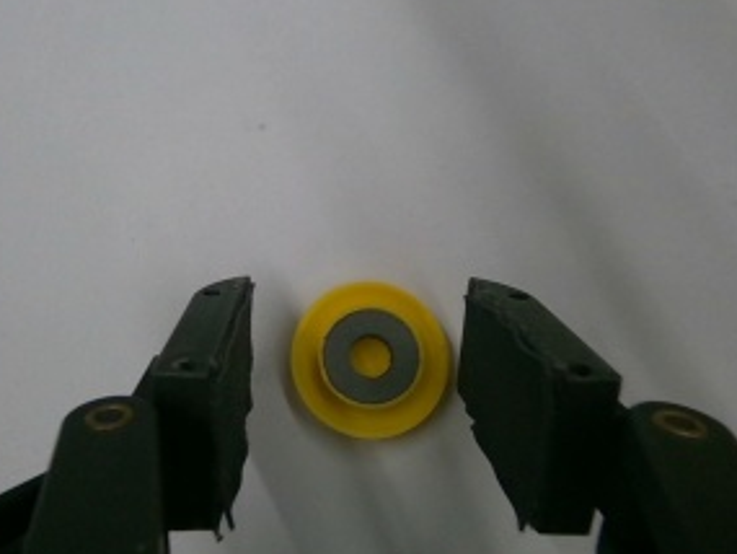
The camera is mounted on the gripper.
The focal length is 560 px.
Question: Ranking the surface at (x=226, y=399) and the small yellow disc at pixel (x=371, y=358) by distance from the camera, which comes out farther?
Answer: Seen from the camera, of the surface at (x=226, y=399) and the small yellow disc at pixel (x=371, y=358) the further one is the small yellow disc at pixel (x=371, y=358).

Question: Need depth of the surface at (x=624, y=363) from the camera.
Answer: The surface at (x=624, y=363) appears at a camera distance of 117 mm.

Question: Give an estimate of the distance between the surface at (x=347, y=1) and the small yellow disc at pixel (x=371, y=358).
Answer: The real-world distance between the surface at (x=347, y=1) and the small yellow disc at pixel (x=371, y=358) is approximately 89 mm.

Question: depth from camera for the surface at (x=65, y=135)
Answer: Seen from the camera, the surface at (x=65, y=135) lies at a depth of 121 mm.

Question: As seen in the photo, which lies farther from the camera: the surface at (x=347, y=1) or the surface at (x=376, y=423)?
Answer: In terms of distance to the camera, between the surface at (x=347, y=1) and the surface at (x=376, y=423) the larger belongs to the surface at (x=347, y=1).

Question: Determine the distance from the surface at (x=65, y=135) to the surface at (x=174, y=187).
Answer: The surface at (x=65, y=135) and the surface at (x=174, y=187) sit about 29 mm from each other.

Question: Can you tell how far the surface at (x=443, y=29) is from the camera?
Answer: By my estimate, the surface at (x=443, y=29) is 138 mm from the camera.

